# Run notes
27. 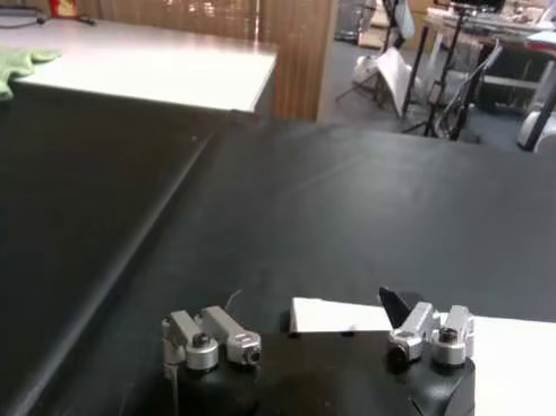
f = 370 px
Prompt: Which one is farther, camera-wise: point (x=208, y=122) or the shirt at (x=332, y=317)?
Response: point (x=208, y=122)

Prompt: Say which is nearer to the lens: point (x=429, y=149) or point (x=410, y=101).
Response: point (x=429, y=149)

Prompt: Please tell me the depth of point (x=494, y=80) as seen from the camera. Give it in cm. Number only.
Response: 344.6

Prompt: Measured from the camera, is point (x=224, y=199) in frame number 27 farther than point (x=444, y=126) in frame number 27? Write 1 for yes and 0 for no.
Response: 0

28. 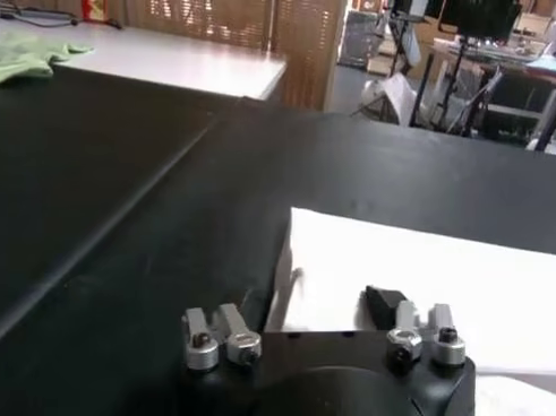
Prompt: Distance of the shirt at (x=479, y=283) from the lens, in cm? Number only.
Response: 26.7

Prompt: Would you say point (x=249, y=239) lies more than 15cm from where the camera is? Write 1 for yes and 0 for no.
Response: 1

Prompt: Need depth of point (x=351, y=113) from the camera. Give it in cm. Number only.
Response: 365.5

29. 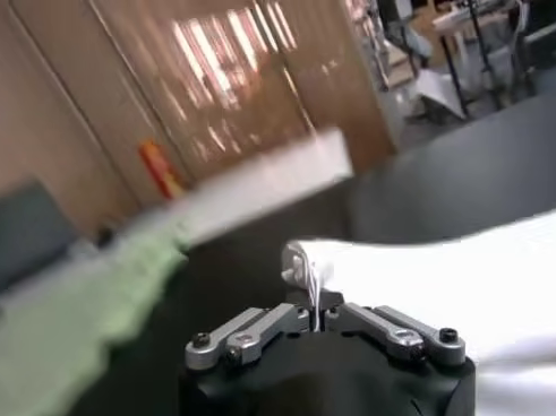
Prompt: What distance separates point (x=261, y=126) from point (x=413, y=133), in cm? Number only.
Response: 239.9

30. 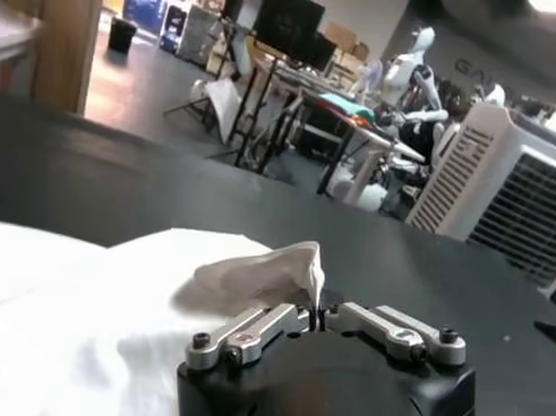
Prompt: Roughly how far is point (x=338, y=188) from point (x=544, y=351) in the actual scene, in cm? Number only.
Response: 250.5

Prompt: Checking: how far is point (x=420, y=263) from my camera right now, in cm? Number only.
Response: 63.8

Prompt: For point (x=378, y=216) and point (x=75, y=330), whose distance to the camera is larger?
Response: point (x=378, y=216)

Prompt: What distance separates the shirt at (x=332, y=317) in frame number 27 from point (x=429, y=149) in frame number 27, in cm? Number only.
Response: 35.8

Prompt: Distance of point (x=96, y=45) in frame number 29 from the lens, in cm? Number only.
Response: 128.1

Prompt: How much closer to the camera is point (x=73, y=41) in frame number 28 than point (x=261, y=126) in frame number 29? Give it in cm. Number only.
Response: 51.4

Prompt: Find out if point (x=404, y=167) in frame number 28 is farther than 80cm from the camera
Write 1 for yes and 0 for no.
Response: 0

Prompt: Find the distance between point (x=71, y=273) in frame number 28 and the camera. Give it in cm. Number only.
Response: 23.5

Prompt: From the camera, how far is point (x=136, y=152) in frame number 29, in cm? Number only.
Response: 144.7

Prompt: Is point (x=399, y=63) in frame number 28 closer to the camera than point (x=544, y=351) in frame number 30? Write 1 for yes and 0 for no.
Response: 0

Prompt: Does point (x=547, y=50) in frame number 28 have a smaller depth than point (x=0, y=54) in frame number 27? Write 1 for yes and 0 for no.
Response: 0

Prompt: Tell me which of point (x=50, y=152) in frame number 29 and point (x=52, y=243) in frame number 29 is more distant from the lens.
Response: point (x=50, y=152) in frame number 29

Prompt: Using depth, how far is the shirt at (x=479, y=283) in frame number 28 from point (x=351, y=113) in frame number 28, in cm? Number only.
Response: 357.7

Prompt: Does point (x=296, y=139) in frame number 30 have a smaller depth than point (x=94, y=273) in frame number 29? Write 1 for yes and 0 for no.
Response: 0

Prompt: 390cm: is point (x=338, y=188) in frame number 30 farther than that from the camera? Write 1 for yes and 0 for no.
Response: 0

